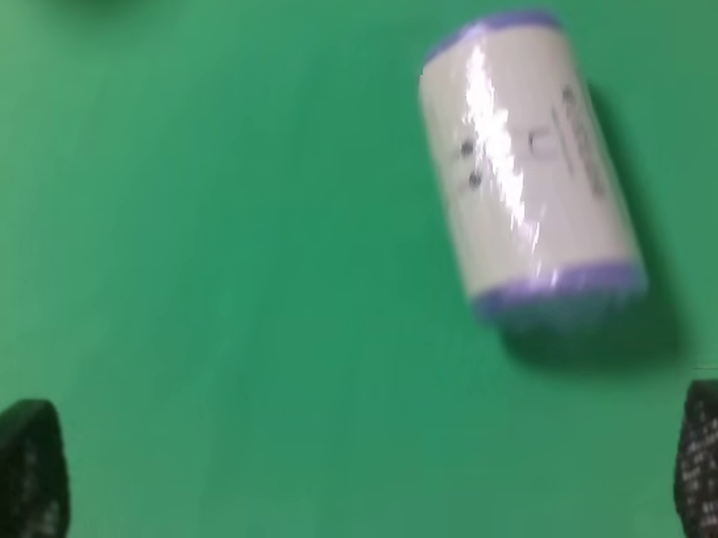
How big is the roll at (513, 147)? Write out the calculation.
Actual span: about 11.9 cm
Edges: (474, 22), (569, 323)
Span in the image = sqrt((569 - 474)^2 + (323 - 22)^2) = 316 px
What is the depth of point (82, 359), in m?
0.346
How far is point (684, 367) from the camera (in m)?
0.311
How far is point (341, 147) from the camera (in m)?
0.359
